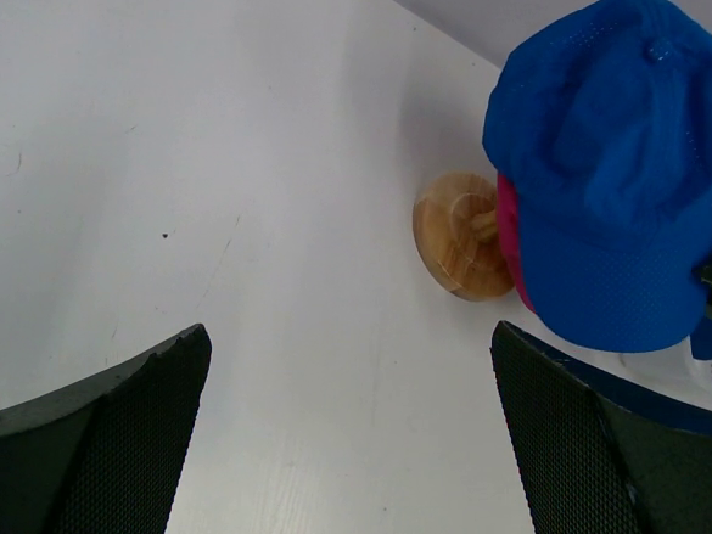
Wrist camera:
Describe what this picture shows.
A blue cap sits over something pink near a round wooden base on a scuffed white surface, with two dark gripper fingers reaching in from the bottom.
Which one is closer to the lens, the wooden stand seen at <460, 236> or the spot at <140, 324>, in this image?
spot at <140, 324>
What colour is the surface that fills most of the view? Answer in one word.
White
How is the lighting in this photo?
Somewhat dim, with soft shadows
